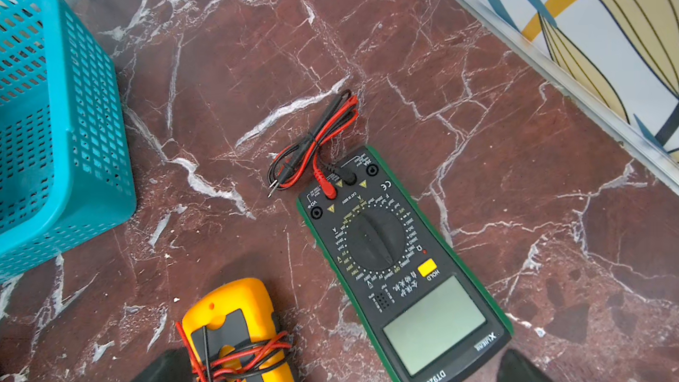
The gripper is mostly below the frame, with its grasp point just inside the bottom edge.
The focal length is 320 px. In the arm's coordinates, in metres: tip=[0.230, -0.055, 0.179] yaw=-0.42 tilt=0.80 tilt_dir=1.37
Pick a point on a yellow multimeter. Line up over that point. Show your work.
Yellow multimeter: pixel (245, 370)
Going straight down, the gripper lands at: (382, 325)
Offset right in the picture: about -0.095 m
Offset up in the picture: about -0.029 m
Picture right, in the arm's axes = (cos(yaw), sin(yaw)) = (cos(-0.42), sin(-0.42)) = (0.913, -0.408)
Picture up, in the arm's axes = (-sin(yaw), cos(yaw)) = (0.408, 0.913)
Move = offset right * picture right + offset up * picture up = -0.095 * (0.913, -0.408) + (-0.029) * (0.408, 0.913) = (-0.099, 0.012) m
New position = tip + move = (0.230, -0.055) + (-0.099, 0.012) = (0.131, -0.043) m
Length of the move = sqrt((-0.099)^2 + 0.012^2) = 0.100 m
Lined up to begin with (within 0.02 m)? 0.100 >= 0.02, so no
